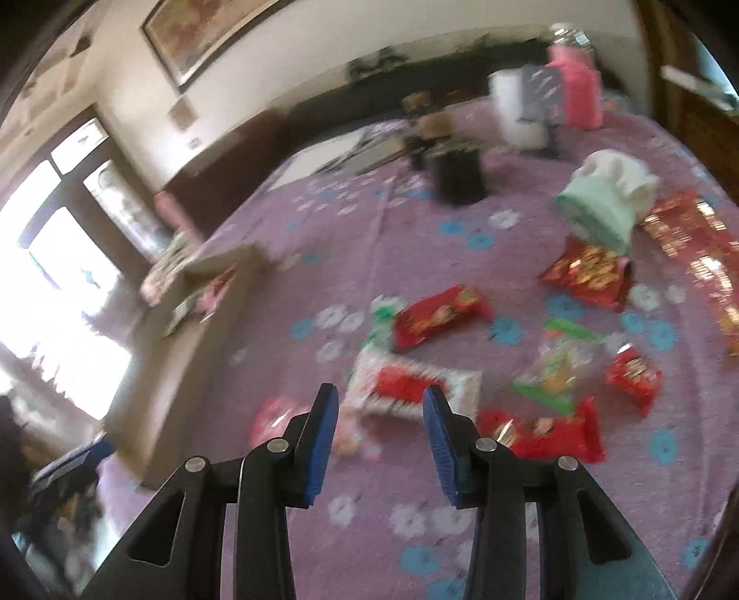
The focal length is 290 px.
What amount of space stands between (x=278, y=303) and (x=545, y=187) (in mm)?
293

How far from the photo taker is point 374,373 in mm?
169

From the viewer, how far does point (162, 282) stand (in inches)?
71.47

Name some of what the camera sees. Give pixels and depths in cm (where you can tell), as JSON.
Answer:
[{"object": "green-and-white pouch", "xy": [605, 203], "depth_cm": 14.9}, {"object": "black cup", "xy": [460, 178], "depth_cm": 23.7}, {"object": "white container", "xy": [515, 106], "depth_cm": 24.3}, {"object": "pink bottle", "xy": [575, 93]}, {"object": "white-and-red packet", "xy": [411, 386], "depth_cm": 15.7}]

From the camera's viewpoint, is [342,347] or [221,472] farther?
[342,347]

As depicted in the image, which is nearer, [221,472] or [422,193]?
[221,472]

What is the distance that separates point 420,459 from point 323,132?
5.416 feet

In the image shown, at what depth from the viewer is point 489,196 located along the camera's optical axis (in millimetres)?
249

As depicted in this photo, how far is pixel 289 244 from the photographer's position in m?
0.338

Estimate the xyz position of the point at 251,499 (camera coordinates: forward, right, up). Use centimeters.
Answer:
(5.3, -3.0, -4.4)

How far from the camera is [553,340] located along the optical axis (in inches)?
5.57

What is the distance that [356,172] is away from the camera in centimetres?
40.3

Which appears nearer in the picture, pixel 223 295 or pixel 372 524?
pixel 372 524

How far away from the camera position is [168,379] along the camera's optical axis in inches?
10.80

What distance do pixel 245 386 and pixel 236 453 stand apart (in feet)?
0.199

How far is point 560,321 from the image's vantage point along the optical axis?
0.155 m

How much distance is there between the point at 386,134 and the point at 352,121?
1.034 metres

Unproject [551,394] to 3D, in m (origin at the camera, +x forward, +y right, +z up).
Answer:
(0.127, 0.093, -0.041)
